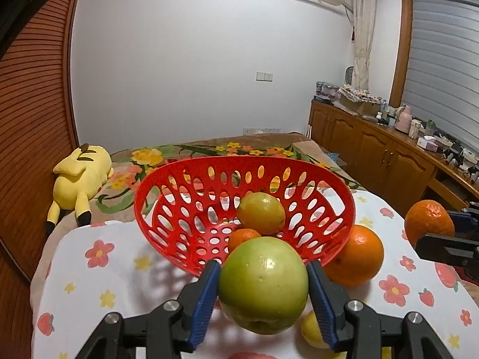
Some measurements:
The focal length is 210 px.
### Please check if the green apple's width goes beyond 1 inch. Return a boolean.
true

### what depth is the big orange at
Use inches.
8.3 inches

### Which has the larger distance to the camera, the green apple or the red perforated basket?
the red perforated basket

